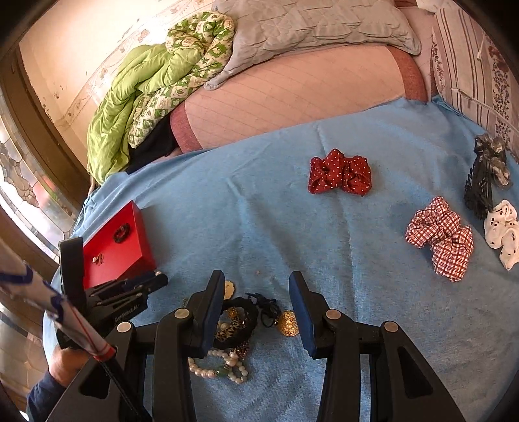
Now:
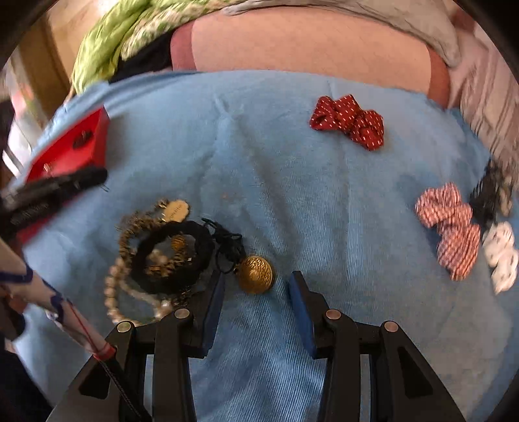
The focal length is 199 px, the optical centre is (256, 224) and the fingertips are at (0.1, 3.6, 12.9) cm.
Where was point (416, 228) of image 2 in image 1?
[411, 252]
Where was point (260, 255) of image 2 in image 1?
[291, 309]
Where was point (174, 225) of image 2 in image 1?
[226, 301]
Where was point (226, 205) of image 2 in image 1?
[261, 279]
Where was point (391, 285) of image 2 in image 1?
[394, 306]
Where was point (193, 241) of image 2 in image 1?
[243, 310]
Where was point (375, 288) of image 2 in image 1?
[380, 312]
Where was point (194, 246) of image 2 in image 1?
[244, 313]
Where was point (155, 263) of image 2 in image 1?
[220, 329]
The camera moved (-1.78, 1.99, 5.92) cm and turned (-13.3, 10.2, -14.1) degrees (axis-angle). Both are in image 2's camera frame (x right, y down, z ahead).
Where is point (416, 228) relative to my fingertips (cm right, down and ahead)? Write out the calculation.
Same point in image 1: (411, 252)
Lens distortion: too large to triangulate
Depth by eye ≈ 13.7 cm
Right of the camera ≈ 14.5 cm
Down from the camera ≈ 0.4 cm
Offset = (right, down, depth) - fingertips = (14.5, 0.4, 13.7) - (0.1, 3.6, 12.9) = (14.4, -3.2, 0.8) cm
Between the fingers? no
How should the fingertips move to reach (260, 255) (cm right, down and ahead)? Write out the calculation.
Same point in image 1: (291, 309)
Lens distortion: small
Without the rotation = (291, 309) rotated by (13.3, -10.2, 14.1) degrees = (240, 260)
Parallax in x = 240 - 260 = -20 px
Pixels from centre = 240 - 256 = -16 px
Depth = (focal length · move right - pixels from centre · move ahead) / parallax = (199 · (-1.78) - (-16) · 5.92) / (-20) = (-354.22 - (-94.72)) / (-20) = -259.5 / (-20) = 13.0 cm
Right of the camera = (x - centre x) · depth / focal length = (260 - 256) · 13.0 / 199 = 0.3 cm
Down from the camera = (y - centre y) · depth / focal length = (255 - 224) · 13.0 / 199 = 2.0 cm
Offset = (right, down, depth) - fingertips = (0.3, 2.0, 13.0) - (0.1, 3.6, 12.9) = (0.2, -1.6, 0.1) cm
Between the fingers? maybe
